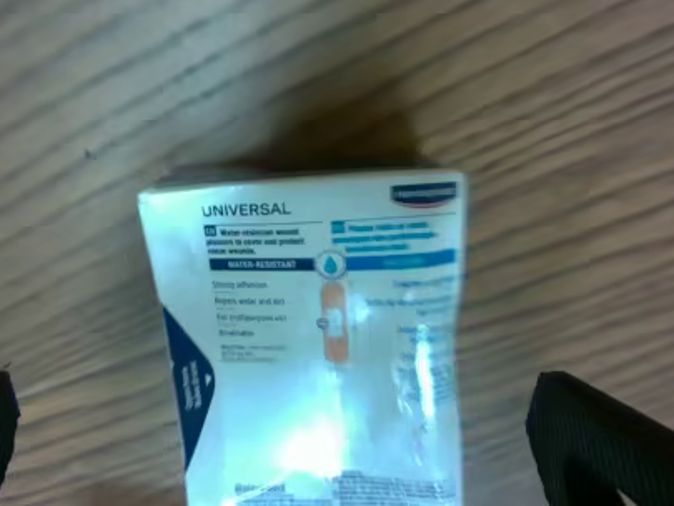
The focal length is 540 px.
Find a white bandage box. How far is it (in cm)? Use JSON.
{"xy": [310, 342], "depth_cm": 13.9}
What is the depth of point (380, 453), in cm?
14.7
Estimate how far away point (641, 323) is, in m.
0.18
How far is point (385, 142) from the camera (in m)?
0.16
